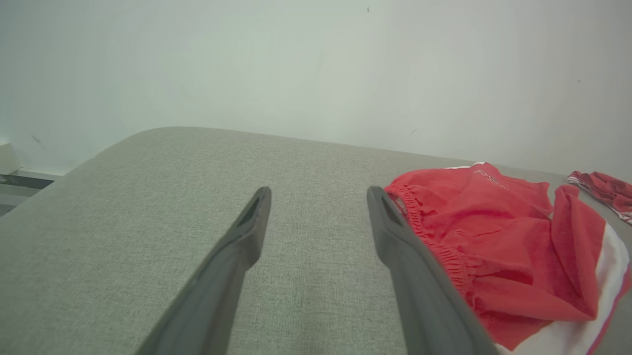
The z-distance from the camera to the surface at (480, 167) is 0.400 meters.
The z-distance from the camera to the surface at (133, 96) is 0.587 meters.
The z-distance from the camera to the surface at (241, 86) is 0.581 meters.
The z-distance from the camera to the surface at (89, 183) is 0.284 meters.
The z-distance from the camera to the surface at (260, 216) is 0.091 meters.
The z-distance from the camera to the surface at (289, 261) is 0.217 meters.
